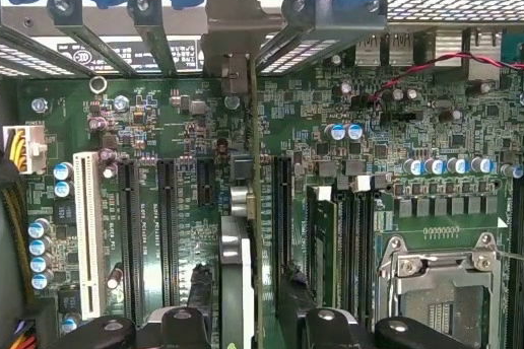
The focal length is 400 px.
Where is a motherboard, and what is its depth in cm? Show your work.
Location: (376, 190)
Edges: (31, 245), (513, 210)
Span in the image = sqrt((513 - 31)^2 + (245 - 210)^2) = 483 px
Real span: about 27.1 cm
Depth = focal length * real span / span in the image = 400 * 27.1 / 483 = 22.4 cm
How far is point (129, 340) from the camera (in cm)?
9.5
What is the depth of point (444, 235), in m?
0.230
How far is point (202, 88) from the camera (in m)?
0.213
